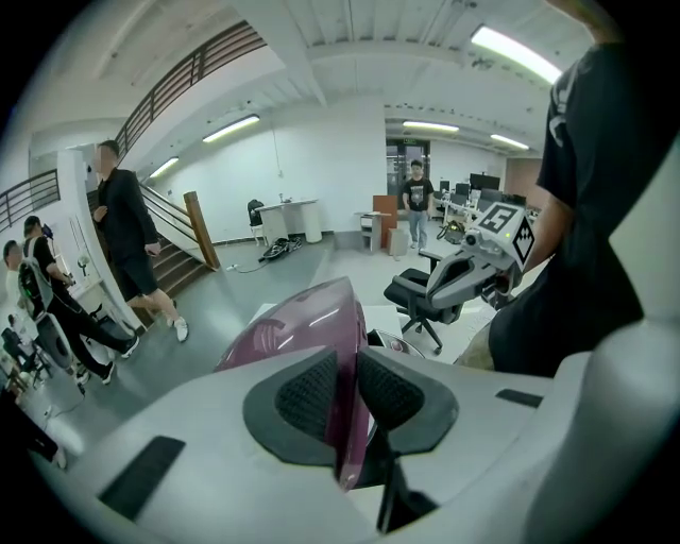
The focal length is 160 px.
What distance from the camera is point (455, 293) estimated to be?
0.191 m

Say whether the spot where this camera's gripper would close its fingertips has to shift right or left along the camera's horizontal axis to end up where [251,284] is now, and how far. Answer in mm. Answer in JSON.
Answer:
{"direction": "left", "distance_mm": 1149}

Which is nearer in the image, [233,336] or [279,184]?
[233,336]

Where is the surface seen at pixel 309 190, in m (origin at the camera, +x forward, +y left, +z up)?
(2.773, 0.645, 1.476)

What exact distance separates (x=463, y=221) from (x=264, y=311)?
4.525 meters

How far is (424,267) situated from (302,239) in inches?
89.39

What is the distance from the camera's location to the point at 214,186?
2.740 metres

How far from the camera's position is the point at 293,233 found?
323.3 cm

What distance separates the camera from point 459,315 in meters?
1.008

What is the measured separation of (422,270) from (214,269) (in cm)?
331.0

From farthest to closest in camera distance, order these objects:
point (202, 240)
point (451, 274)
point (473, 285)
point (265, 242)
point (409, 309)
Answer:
point (265, 242) → point (202, 240) → point (409, 309) → point (451, 274) → point (473, 285)

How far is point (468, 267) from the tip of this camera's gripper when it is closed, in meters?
0.224

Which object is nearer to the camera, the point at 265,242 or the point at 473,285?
the point at 473,285

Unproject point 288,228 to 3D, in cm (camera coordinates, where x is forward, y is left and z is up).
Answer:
(318.3, 116.6, 85.0)

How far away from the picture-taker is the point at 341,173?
2604mm

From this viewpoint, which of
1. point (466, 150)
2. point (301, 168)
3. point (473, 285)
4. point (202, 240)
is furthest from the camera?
point (466, 150)

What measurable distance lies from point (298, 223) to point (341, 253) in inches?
43.76

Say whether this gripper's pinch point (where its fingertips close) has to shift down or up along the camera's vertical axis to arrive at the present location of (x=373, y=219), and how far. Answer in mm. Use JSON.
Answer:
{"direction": "up", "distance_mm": 889}

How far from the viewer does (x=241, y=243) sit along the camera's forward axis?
3260 millimetres

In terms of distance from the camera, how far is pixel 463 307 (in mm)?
1536

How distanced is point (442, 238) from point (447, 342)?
281.2 centimetres

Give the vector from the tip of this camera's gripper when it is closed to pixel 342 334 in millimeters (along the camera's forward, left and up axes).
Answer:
(8, 9, 3)

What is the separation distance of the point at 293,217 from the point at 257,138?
1.728 m

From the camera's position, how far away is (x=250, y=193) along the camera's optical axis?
111.51 inches

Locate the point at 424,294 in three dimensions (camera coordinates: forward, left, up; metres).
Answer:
(0.908, -0.489, -0.155)

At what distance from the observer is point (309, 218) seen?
262.2 centimetres
